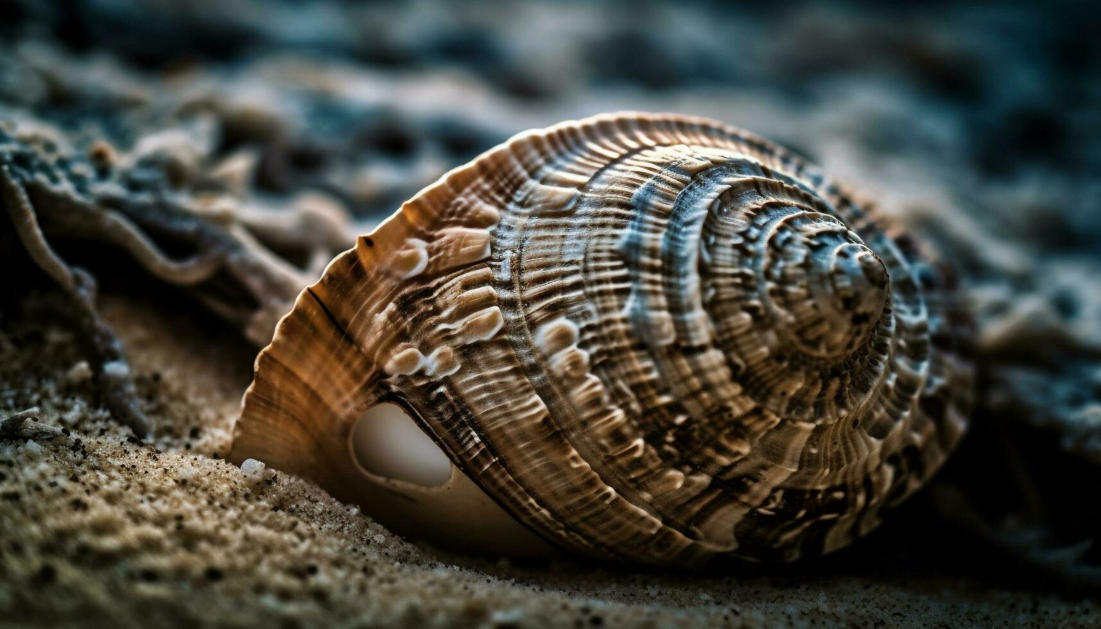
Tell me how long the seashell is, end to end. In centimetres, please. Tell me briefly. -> In real life, the seashell is about 5.0 cm long.
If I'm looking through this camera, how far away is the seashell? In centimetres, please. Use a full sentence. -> The image puts the seashell at a depth of 6.5 cm.
